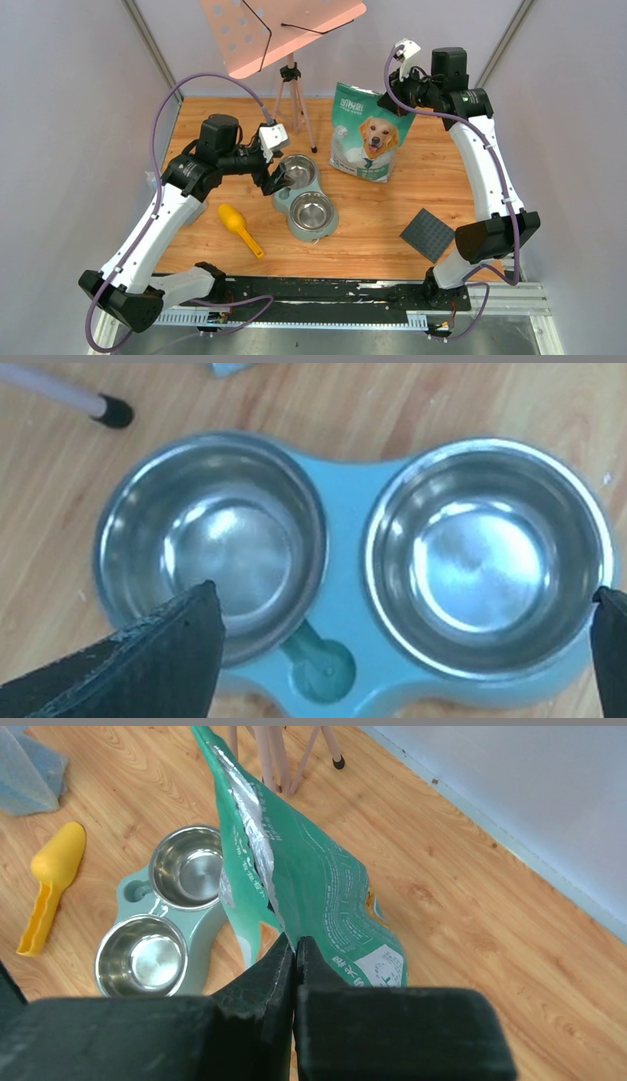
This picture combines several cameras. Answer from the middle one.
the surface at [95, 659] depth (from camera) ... 108 mm
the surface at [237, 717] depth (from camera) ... 441 mm
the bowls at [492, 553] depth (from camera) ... 415 mm
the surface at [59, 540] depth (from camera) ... 486 mm
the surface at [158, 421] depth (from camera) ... 488 mm
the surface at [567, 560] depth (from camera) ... 391 mm
